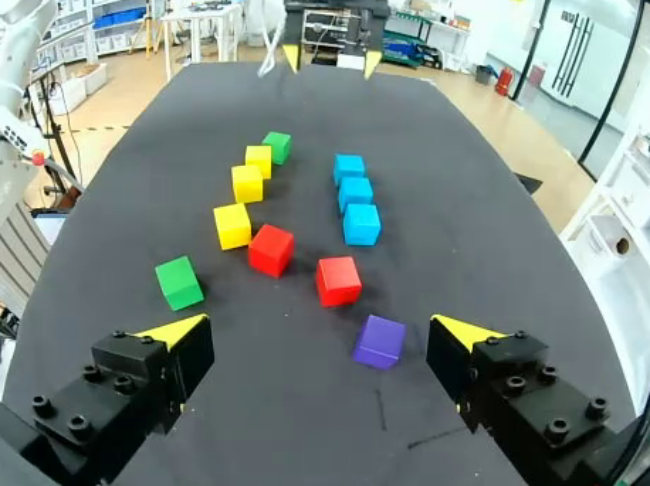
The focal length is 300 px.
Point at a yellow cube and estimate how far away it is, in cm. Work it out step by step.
Location: (232, 218)
Endpoints: (229, 206), (237, 246)
Span in the image = √((237 - 229)² + (246 - 206)²) = 41 px
Physical span ≈ 3.8 cm
Depth = focal length × physical span / span in the image = 300 × 3.8 / 41 = 27.8 cm
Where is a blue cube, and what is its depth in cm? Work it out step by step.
Location: (361, 217)
Endpoints: (362, 204), (362, 245)
Span in the image = 245 - 204 = 41 px
Physical span ≈ 4.1 cm
Depth = focal length × physical span / span in the image = 300 × 4.1 / 41 = 30.0 cm
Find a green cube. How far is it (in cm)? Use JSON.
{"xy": [178, 281], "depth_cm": 20.9}
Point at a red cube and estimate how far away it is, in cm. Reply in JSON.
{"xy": [339, 285], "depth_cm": 23.2}
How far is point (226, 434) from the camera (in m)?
0.158
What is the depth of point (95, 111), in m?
1.987
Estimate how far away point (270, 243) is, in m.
0.253
